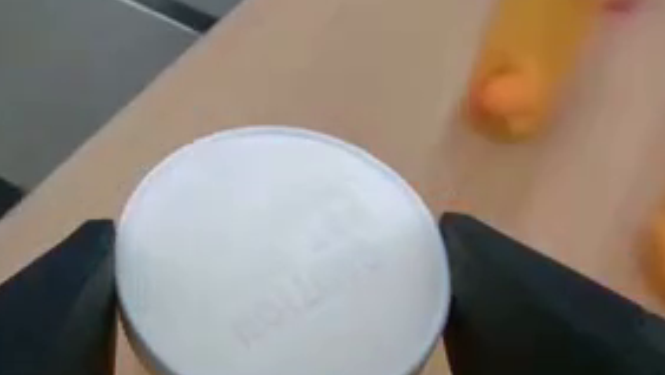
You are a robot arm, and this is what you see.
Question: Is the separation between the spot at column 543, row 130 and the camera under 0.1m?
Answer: Nope

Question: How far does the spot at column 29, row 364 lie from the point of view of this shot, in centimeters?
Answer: 6.7cm

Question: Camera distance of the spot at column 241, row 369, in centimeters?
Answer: 9.1cm

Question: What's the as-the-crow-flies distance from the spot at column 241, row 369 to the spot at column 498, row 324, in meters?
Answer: 0.030m

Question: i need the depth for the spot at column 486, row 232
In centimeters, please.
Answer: 10.4cm

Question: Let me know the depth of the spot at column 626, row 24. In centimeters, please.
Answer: 25.3cm

